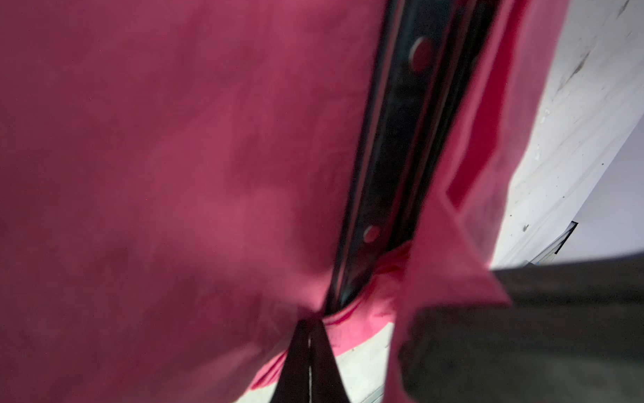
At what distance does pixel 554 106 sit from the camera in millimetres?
149

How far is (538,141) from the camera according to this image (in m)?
0.16

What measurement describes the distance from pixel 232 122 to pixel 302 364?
6.6cm

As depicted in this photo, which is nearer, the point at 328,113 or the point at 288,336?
the point at 328,113

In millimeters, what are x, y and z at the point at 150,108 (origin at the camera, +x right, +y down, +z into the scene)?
(-25, -13, 34)

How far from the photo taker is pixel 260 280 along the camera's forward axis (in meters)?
0.07

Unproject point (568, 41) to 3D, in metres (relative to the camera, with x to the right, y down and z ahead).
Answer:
(0.120, -0.073, 0.120)

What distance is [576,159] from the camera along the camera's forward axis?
0.804 feet

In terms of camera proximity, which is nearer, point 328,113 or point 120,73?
point 120,73

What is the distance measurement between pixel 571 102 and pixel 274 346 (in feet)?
0.75

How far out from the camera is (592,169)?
12.86 inches

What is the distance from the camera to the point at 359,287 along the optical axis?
0.09 m

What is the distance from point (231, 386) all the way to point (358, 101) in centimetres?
9.0

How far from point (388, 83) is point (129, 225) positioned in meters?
0.06

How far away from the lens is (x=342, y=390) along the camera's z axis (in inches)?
2.48

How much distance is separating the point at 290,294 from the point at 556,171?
0.897 feet

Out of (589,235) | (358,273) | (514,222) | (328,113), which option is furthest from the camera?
(589,235)

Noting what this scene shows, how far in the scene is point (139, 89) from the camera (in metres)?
0.03

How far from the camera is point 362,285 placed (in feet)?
0.30

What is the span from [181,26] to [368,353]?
175 mm

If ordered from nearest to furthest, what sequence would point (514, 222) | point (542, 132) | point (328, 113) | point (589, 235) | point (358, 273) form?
point (328, 113) → point (358, 273) → point (542, 132) → point (514, 222) → point (589, 235)

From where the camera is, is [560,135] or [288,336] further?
[560,135]

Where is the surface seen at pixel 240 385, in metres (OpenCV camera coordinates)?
(-0.028, 0.059, 0.080)
